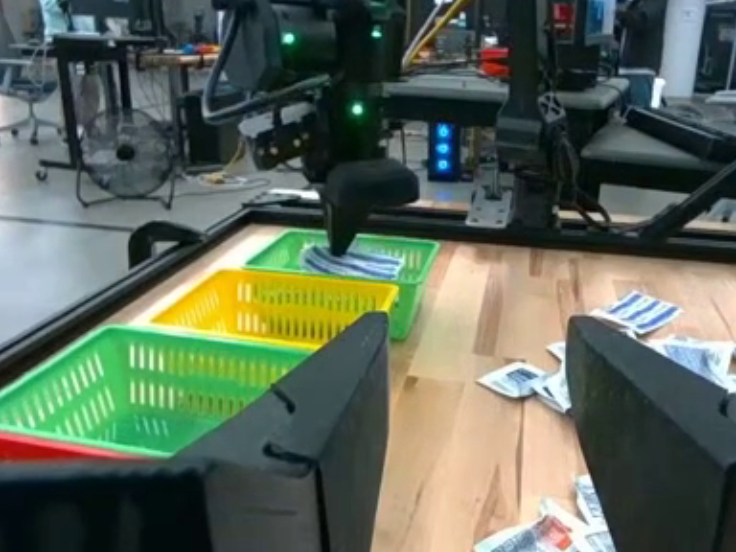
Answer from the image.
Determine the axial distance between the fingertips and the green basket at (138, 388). 248 millimetres
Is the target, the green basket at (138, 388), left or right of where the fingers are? Left
